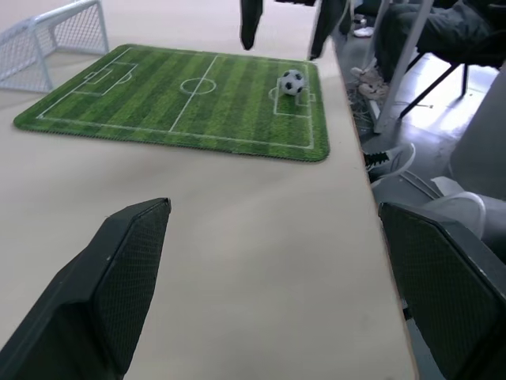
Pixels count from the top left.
The true width of the soccer ball at pixel (292, 79) is 21 mm.
